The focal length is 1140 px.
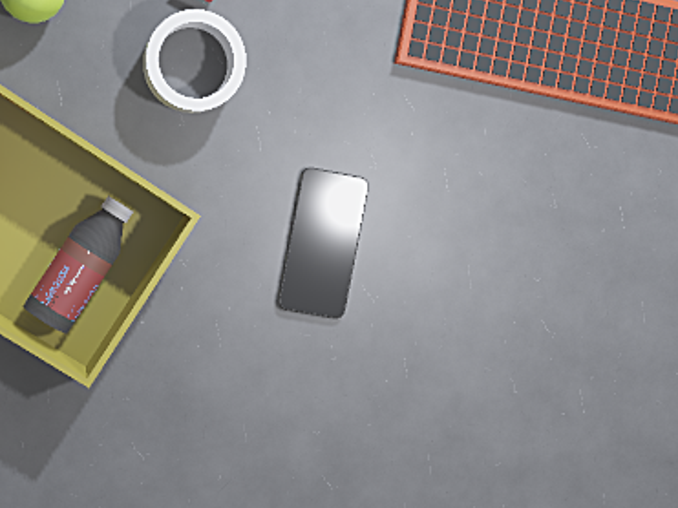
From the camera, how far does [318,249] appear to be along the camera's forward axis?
1.213 metres

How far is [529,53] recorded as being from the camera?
124.7 centimetres

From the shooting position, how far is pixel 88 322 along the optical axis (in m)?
1.166

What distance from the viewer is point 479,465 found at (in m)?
1.282

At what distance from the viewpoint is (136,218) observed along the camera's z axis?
1170 millimetres

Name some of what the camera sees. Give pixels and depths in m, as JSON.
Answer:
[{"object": "phone", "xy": [322, 243], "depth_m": 1.214}, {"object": "keyboard", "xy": [587, 42], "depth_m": 1.259}]

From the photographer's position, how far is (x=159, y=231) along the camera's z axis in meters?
1.177

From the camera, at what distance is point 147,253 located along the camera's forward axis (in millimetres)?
1175

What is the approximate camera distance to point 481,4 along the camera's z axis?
1.228 meters
